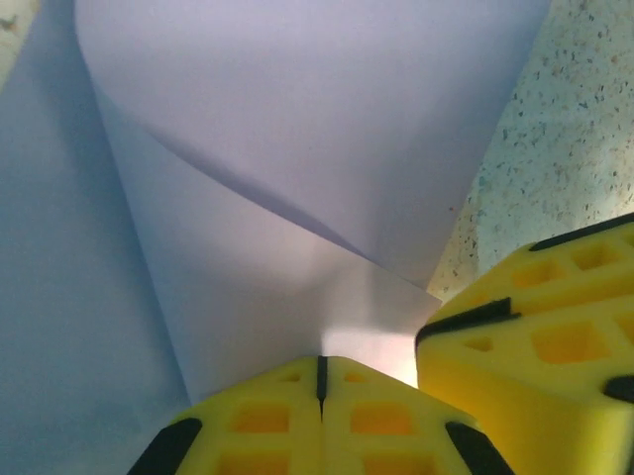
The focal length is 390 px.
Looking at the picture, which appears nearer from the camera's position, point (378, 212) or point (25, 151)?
point (25, 151)

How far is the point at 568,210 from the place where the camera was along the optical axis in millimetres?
138

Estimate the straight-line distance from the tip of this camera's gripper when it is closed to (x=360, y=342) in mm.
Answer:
14

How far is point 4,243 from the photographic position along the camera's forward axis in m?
0.060

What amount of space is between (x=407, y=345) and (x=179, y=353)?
0.206ft

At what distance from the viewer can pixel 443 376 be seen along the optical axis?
0.075 meters

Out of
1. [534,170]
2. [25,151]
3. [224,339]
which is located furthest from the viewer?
[534,170]

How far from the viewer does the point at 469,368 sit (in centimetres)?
6.8

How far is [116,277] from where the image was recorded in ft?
0.226

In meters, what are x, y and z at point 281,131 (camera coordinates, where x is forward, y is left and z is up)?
(0.079, 0.007, 0.022)

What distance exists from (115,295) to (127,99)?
1.36 inches

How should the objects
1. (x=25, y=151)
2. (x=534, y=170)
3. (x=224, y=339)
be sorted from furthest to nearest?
1. (x=534, y=170)
2. (x=224, y=339)
3. (x=25, y=151)

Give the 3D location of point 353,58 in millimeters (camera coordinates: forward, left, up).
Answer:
(84, -8, 39)

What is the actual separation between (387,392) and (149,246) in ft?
0.170

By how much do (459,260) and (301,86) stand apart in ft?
0.224

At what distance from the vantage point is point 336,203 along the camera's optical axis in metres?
0.089

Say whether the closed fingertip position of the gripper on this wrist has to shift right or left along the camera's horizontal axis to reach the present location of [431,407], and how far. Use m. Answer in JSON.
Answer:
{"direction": "right", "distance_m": 0.018}

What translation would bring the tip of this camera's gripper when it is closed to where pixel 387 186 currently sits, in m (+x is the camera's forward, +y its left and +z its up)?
(0.002, -0.016, 0.047)

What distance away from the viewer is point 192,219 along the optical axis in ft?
0.241

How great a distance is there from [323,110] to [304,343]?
5.3 centimetres

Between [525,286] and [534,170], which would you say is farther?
[534,170]

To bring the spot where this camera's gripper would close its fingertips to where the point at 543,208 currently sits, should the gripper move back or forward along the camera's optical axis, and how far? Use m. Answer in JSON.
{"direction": "forward", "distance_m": 0.037}

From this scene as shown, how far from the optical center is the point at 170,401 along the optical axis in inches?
3.08

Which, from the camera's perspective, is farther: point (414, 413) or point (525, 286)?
point (525, 286)

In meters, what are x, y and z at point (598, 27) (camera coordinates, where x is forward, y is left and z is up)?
(0.126, -0.093, 0.069)

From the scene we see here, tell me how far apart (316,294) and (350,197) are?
0.079ft

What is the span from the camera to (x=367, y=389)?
0.073 metres
